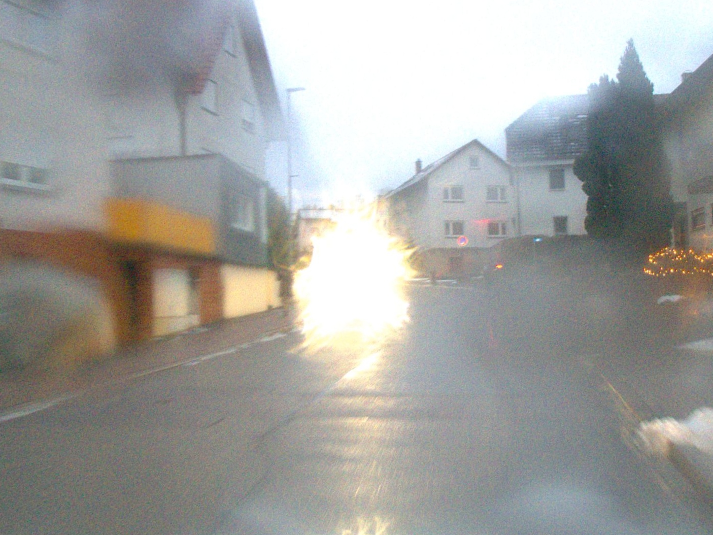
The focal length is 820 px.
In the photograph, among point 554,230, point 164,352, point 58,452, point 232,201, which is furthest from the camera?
point 554,230

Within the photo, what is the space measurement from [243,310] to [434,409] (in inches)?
655

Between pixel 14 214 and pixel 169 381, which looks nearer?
pixel 169 381

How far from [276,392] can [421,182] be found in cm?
6151

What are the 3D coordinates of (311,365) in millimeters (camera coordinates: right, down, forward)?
(-677, 1421, 12583)

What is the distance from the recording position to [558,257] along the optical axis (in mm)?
41526

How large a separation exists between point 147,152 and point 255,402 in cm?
2198

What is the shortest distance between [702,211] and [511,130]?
23781mm

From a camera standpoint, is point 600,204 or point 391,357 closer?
point 391,357

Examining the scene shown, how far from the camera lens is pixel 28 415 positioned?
8818 mm

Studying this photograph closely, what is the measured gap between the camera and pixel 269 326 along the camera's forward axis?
66.9 ft

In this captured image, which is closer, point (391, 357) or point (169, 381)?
point (169, 381)

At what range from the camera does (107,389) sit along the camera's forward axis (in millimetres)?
10689

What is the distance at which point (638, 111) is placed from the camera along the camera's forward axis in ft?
82.6

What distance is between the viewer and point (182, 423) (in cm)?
822

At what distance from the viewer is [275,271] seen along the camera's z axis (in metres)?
28.8

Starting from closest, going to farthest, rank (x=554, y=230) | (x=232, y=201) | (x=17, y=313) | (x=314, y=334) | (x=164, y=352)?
(x=17, y=313) < (x=164, y=352) < (x=314, y=334) < (x=232, y=201) < (x=554, y=230)

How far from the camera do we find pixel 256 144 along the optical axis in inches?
1461

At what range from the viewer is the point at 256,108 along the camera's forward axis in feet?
122

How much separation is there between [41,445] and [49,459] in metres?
0.52

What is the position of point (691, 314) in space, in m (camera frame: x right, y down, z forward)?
(7.06, 0.94, 16.95)

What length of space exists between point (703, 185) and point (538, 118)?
2825 cm

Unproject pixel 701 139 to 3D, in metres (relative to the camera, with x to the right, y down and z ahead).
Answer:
(10.80, -3.83, 25.12)
